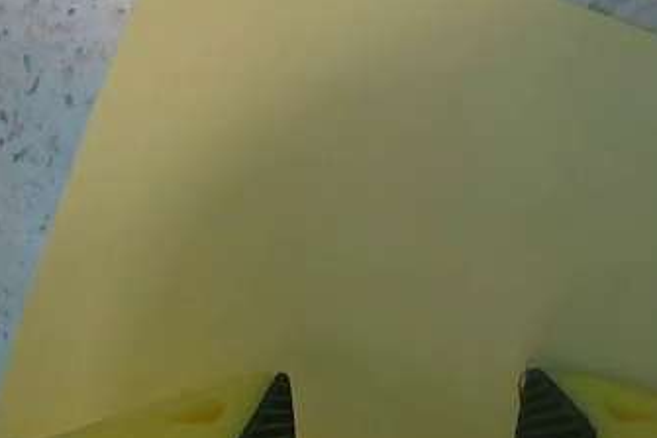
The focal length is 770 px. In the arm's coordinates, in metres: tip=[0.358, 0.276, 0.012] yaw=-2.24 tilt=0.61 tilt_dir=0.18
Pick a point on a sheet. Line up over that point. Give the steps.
Sheet: pixel (499, 199)
Spot straight below the gripper: (432, 397)
Error right in the image ≈ 0.009 m
Error up in the image ≈ 0.026 m
Image right, in the arm's axes = (cos(yaw), sin(yaw)) = (cos(-2.24), sin(-2.24)) = (-0.620, -0.784)
Image up, in the arm's axes = (-sin(yaw), cos(yaw)) = (0.784, -0.620)
Move = error right × image right + error up × image up = 0.009 × (-0.620, -0.784) + 0.026 × (0.784, -0.620) = (0.015, -0.023) m
Goal = tip + move = (0.358, 0.276) + (0.015, -0.023) = (0.373, 0.253) m
Distance to move = √(0.015² + (-0.023)²) = 0.027 m
Lined up before moving (within 0.02 m)? 0.027 ≥ 0.02, so no
